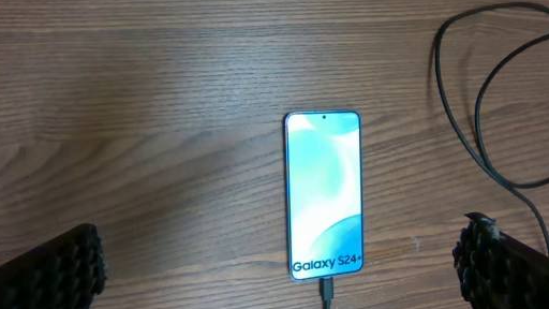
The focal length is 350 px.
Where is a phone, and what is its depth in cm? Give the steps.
Pixel: (323, 131)
Edge pixels: (322, 112), (327, 276)
Apparent size = √((327 − 322)² + (276 − 112)²) = 164 px
Actual size ≈ 15.6 cm
Distance from the camera = focal length × actual size ÷ apparent size = 350 × 15.6 ÷ 164 = 33.3 cm
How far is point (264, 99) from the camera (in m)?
0.323
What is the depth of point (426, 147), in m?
0.367
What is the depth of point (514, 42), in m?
0.393
